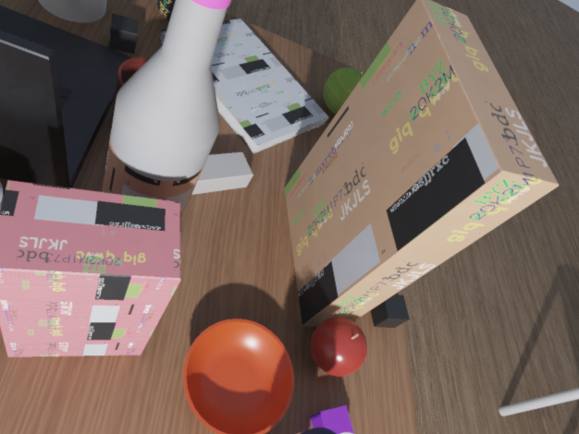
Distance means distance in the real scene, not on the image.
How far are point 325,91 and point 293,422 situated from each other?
48.6cm

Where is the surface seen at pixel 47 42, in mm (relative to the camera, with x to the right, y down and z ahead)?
(-297, -215, 539)

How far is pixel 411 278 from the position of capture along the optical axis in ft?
1.330

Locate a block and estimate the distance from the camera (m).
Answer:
[390, 312], 0.512 m

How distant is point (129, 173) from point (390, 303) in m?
0.335

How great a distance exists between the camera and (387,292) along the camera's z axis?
0.429 metres

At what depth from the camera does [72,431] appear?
0.352 m

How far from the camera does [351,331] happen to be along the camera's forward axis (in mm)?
446

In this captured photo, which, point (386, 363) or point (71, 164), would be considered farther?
point (386, 363)

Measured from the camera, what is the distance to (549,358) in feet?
5.598

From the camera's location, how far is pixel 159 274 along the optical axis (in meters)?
0.273

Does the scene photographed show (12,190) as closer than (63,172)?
Yes

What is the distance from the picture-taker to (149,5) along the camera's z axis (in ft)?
2.220

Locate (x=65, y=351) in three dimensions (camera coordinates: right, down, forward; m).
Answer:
(-0.187, 0.113, 0.367)

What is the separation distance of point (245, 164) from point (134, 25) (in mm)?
250

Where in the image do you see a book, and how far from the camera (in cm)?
(258, 90), 64.9 cm

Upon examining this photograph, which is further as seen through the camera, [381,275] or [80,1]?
[80,1]

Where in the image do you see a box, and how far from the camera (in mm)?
[224, 173], 524 mm

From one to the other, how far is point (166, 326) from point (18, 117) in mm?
223

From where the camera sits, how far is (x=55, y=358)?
1.228 ft
